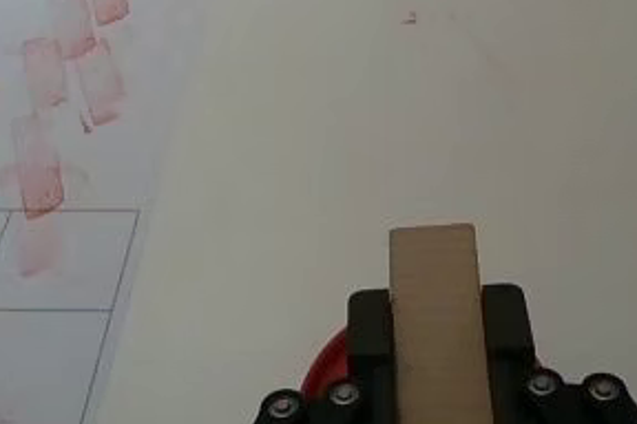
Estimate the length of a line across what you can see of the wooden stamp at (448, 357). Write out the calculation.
Physical size: about 1.7 cm
Endpoints: (395, 360), (487, 356)
Size in the image = sqrt((487 - 395)^2 + (360 - 356)^2) = 92 px
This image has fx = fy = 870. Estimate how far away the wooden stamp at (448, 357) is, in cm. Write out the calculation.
Depth = focal length * physical size / size in the image = 870 * 1.7 / 92 = 16.1 cm
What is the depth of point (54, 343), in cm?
24.0
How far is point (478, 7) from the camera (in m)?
0.313
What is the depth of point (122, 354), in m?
0.239
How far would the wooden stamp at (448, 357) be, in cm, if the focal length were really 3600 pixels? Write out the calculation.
Depth = focal length * physical size / size in the image = 3600 * 1.7 / 92 = 66.5 cm
